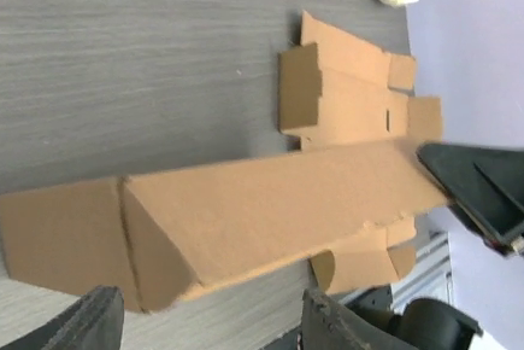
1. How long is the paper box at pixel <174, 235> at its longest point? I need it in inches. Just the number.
11.8
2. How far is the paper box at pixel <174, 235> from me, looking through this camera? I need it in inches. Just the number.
7.4
